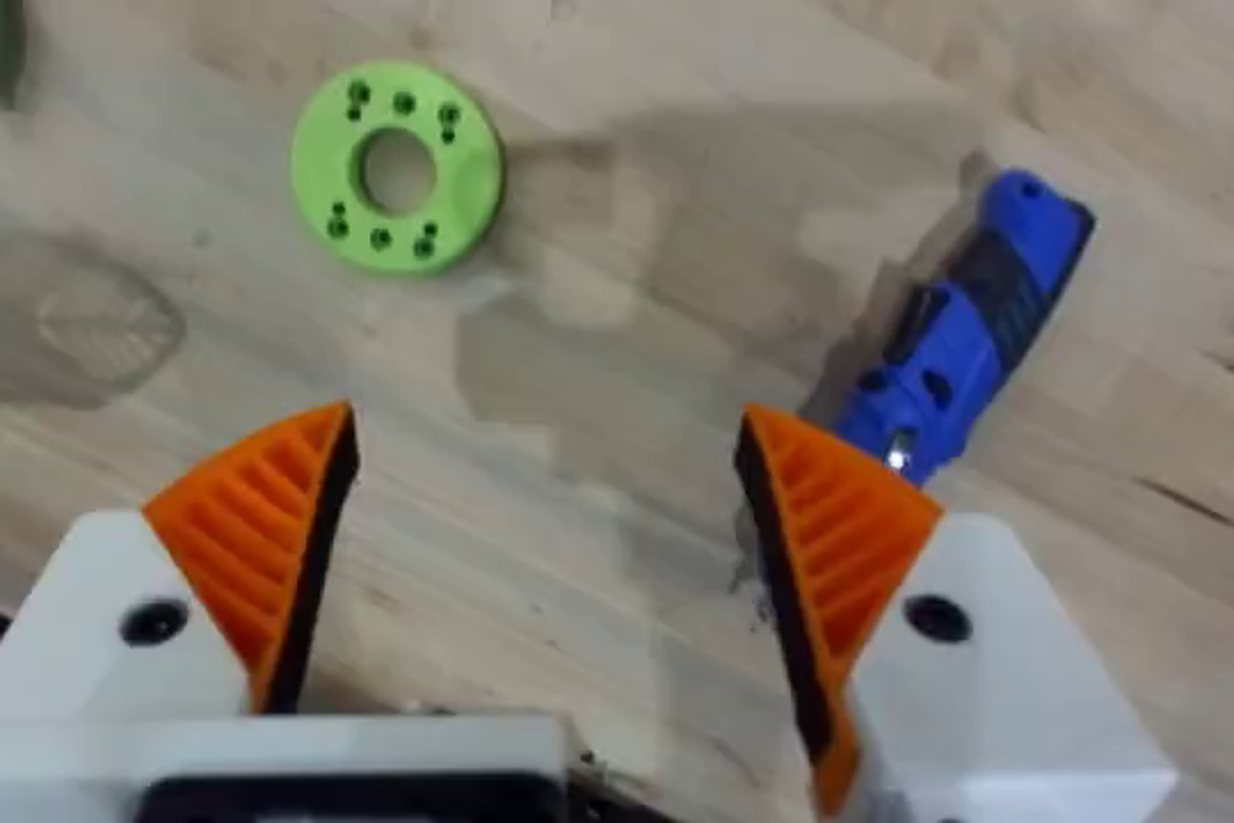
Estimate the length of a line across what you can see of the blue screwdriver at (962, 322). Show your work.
Physical size ≈ 5.0 cm
Opposite edges: (914, 291), (1021, 360)
Size in pixels = √((1021 - 914)² + (360 - 291)²) = 127 px
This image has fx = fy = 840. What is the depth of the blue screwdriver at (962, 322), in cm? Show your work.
Depth = focal length · physical size / size in pixels = 840 · 5.0 / 127 = 33.1 cm
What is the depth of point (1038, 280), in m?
0.325
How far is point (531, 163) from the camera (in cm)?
36.3
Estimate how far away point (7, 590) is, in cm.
44.2
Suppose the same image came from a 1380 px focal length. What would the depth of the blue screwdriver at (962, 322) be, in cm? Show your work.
Depth = focal length · physical size / size in pixels = 1380 · 5.0 / 127 = 54.3 cm
